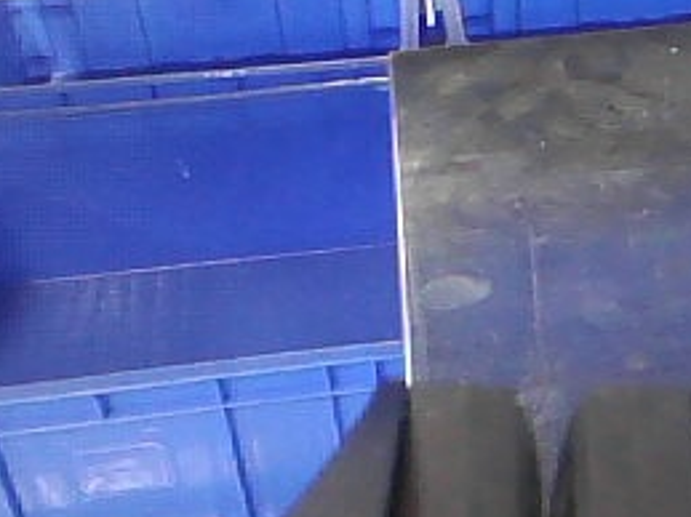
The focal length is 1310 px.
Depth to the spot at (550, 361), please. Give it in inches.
Around 16.3 in.

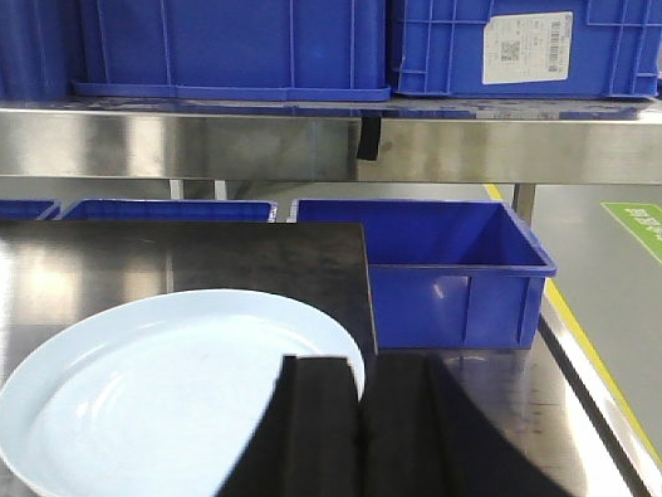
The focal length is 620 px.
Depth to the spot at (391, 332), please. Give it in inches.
Around 42.8 in.

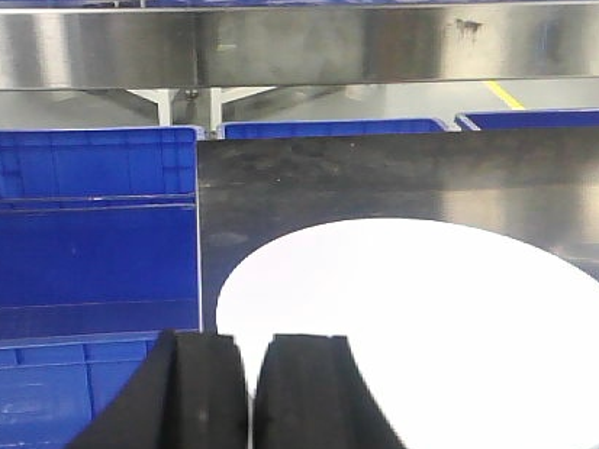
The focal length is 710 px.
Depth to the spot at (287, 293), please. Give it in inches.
Around 14.1 in.

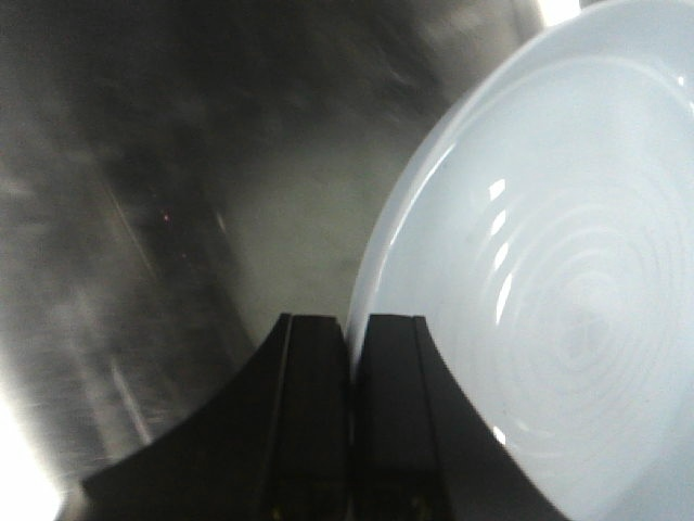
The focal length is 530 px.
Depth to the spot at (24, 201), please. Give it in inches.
Around 8.2 in.

